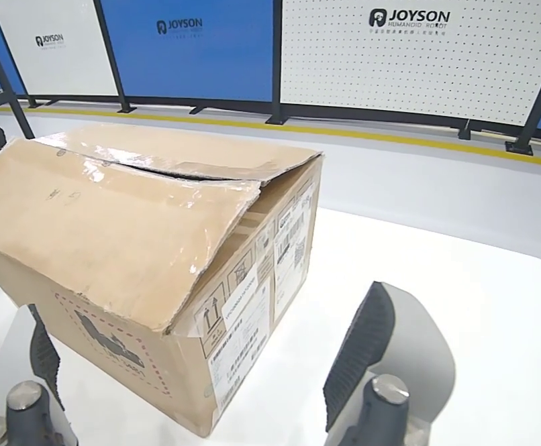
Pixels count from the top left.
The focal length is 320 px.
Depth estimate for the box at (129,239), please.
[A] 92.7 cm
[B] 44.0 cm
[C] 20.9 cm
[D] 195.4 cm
C
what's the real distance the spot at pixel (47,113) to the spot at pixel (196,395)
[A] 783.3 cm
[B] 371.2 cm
B
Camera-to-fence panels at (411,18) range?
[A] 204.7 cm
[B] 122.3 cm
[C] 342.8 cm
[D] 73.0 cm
A
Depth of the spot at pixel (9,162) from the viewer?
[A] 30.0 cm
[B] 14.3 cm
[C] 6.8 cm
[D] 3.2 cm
A
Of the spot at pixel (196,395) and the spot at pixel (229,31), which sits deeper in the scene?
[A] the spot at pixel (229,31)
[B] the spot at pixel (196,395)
A
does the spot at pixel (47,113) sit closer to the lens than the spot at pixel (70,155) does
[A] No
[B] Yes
A
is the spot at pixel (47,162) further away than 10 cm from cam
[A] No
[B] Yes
B
